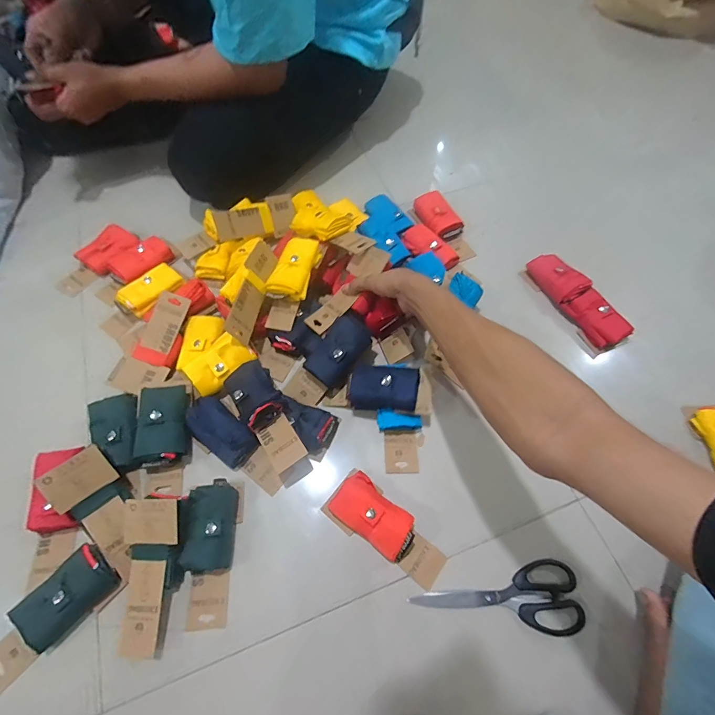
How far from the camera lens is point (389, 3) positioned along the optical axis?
67.1 cm

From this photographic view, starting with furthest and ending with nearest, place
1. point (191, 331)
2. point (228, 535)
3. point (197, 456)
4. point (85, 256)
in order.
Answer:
1. point (85, 256)
2. point (191, 331)
3. point (197, 456)
4. point (228, 535)

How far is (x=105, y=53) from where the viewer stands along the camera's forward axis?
802 mm

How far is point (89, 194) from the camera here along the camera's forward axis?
0.783 meters

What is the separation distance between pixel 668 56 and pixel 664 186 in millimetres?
375

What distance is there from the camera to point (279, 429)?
492 millimetres

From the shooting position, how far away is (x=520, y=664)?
16.33 inches

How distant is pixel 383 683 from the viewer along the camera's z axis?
40.5cm

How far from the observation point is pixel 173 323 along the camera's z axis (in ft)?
1.860

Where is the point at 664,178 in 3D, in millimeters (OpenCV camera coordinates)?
(1020, -595, 1247)

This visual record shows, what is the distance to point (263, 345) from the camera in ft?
1.957

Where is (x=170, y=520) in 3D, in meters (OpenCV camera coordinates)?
(-0.216, 0.189, 0.435)

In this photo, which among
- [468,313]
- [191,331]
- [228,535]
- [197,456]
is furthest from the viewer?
[191,331]

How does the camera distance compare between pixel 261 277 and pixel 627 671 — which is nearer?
pixel 627 671

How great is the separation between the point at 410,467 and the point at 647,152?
55.76 inches

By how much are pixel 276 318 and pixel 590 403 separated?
1.398 ft

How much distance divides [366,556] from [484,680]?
0.173m

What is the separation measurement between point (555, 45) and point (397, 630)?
5.864ft

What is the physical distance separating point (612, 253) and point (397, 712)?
1.766 metres

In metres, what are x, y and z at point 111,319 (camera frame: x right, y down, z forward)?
(-0.411, -0.063, 0.628)

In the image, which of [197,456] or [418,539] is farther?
[197,456]

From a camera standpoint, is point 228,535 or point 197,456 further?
point 197,456

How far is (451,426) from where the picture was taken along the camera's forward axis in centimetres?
53.7
